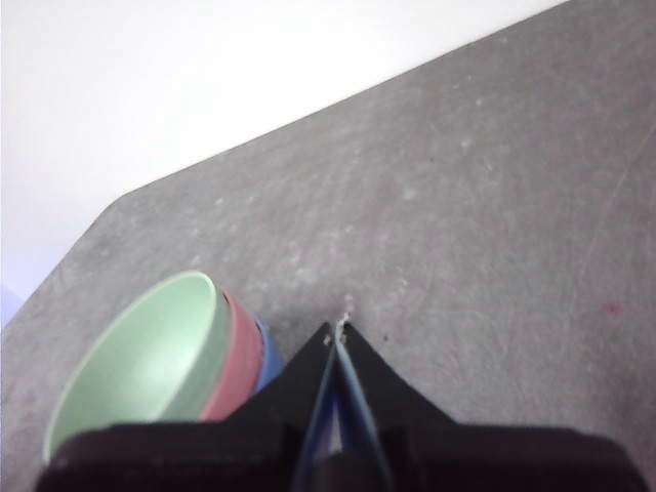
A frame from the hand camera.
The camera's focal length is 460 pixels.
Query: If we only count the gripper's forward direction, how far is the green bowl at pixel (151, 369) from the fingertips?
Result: Around 19.7 centimeters
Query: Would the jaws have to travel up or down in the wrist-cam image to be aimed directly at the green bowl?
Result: Down
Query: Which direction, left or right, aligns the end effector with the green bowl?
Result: Left
